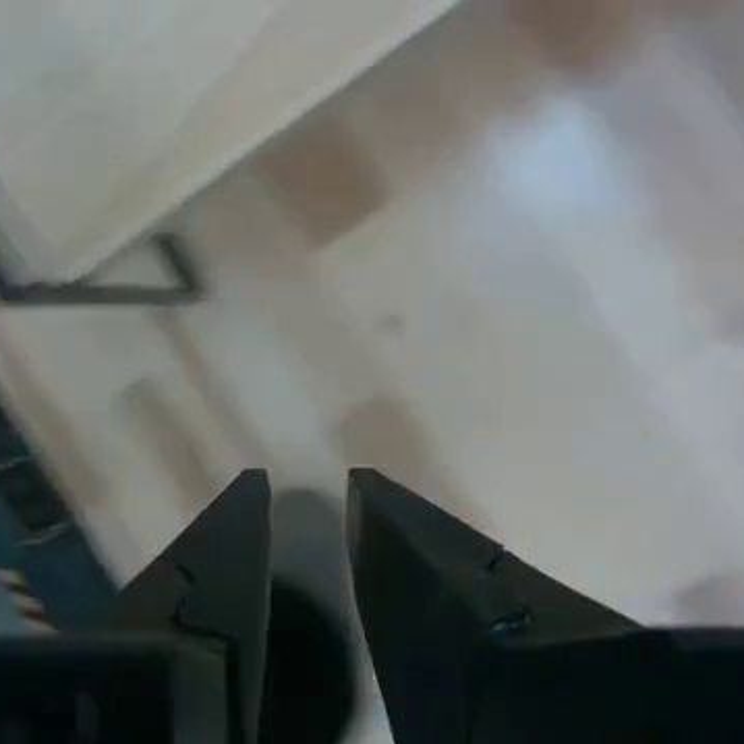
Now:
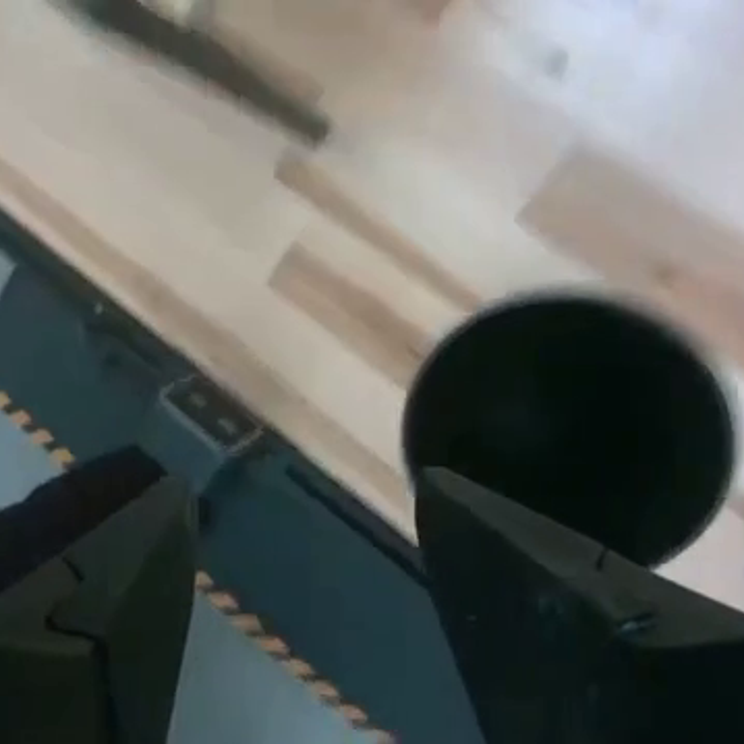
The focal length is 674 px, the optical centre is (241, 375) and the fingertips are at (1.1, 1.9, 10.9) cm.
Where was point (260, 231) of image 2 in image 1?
[125, 356]
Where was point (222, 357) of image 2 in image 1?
[57, 442]
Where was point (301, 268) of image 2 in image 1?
[146, 396]
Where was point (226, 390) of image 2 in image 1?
[50, 473]
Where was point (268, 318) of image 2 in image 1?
[106, 425]
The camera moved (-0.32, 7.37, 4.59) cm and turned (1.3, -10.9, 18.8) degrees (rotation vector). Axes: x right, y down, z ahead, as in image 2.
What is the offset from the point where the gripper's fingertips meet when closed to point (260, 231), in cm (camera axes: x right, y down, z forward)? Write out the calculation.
In image 1: (125, 356)
Lens distortion: small
With the camera's turn undone = (125, 356) rotated by (-1.3, 10.9, -18.8) degrees = (255, 388)
Shift in y = 388 - 231 = 157 px
Pixels from centre = 388 - 375 = 13 px
Depth = (focal length * move down - pixels from centre * move ahead) / shift = (674 * 7.37 - 13 * 4.59) / 157 = (4967.38 - 59.67) / 157 = 4907.71 / 157 = 31.3 cm
Right of the camera = (x - centre x) * depth / focal length = (260 - 241) * 31.3 / 674 = 0.9 cm
Down from the camera = (y - centre y) * depth / focal length = (231 - 375) * 31.3 / 674 = -6.7 cm
Offset = (right, down, depth) - fingertips = (0.9, -6.7, 31.3) - (1.1, 1.9, 10.9) = (-0.2, -8.6, 20.4) cm
Would the fingertips close on that exact spot? no
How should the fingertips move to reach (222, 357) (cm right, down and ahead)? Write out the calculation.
In image 1: (57, 442)
Lens distortion: small
With the camera's turn undone = (57, 442) rotated by (-1.3, 10.9, -18.8) degrees = (220, 489)
Shift in y = 489 - 357 = 132 px
Pixels from centre = 489 - 375 = 114 px
Depth = (focal length * move down - pixels from centre * move ahead) / shift = (674 * 7.37 - 114 * 4.59) / 132 = (4967.38 - 523.26) / 132 = 4444.12 / 132 = 33.7 cm
Right of the camera = (x - centre x) * depth / focal length = (222 - 241) * 33.7 / 674 = -1.0 cm
Down from the camera = (y - centre y) * depth / focal length = (357 - 375) * 33.7 / 674 = -0.9 cm
Offset = (right, down, depth) - fingertips = (-1.0, -0.9, 33.7) - (1.1, 1.9, 10.9) = (-2.1, -2.8, 22.8) cm
Would the fingertips close on that exact spot? no
